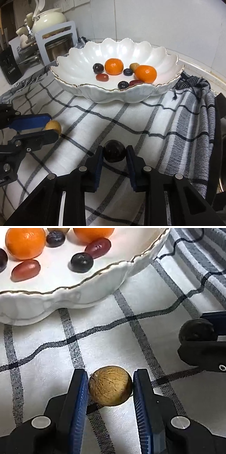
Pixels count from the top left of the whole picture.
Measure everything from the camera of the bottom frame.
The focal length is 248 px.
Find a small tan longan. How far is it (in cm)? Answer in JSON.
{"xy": [110, 386], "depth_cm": 11.7}
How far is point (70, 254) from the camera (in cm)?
26.2
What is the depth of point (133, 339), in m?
0.197
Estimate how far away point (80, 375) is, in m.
0.115
